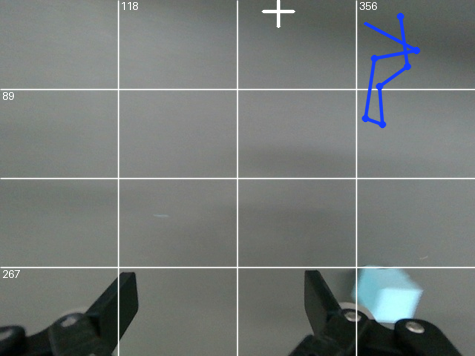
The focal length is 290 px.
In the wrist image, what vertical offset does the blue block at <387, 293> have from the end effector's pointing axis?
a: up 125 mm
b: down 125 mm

b

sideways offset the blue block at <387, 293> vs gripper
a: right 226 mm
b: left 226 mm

a

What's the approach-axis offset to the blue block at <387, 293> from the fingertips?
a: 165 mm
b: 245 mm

b

